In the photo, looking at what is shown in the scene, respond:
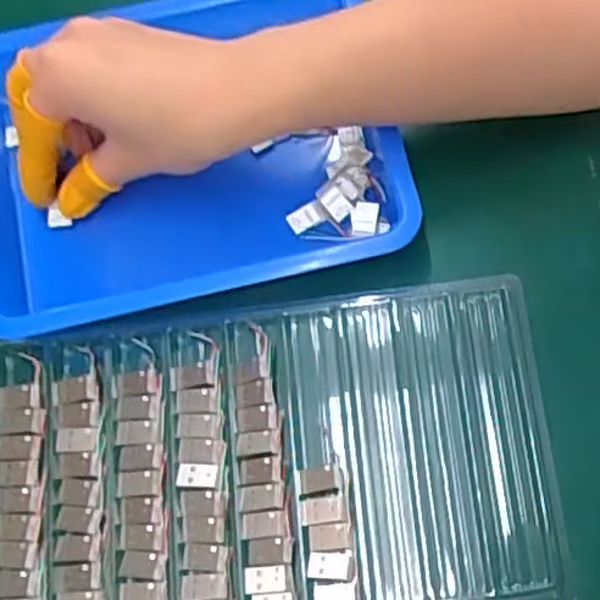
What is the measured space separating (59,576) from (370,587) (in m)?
0.140

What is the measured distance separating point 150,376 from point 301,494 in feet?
0.309

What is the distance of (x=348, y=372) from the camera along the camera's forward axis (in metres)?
0.358

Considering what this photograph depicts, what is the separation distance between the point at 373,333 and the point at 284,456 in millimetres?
76

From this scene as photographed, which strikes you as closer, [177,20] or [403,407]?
[403,407]

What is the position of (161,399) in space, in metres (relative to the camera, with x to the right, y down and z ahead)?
(-0.064, 0.050, 0.362)

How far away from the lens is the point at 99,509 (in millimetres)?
342

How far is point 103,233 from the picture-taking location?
1.353 feet

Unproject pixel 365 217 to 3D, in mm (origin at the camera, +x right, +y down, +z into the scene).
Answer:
(35, -39, 376)

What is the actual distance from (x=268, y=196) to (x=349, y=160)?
45 mm

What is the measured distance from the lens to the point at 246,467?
13.33 inches

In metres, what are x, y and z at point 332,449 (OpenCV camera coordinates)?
(0.015, 0.071, 0.337)

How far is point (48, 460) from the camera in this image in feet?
1.179

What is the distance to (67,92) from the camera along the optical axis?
1.172 ft

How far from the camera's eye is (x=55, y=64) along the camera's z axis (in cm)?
35.3

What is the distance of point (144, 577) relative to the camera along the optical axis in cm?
32.3

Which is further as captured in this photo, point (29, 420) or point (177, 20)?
point (177, 20)

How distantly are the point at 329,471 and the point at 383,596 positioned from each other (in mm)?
63

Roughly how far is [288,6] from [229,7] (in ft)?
0.100

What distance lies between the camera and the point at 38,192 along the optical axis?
41.1 cm
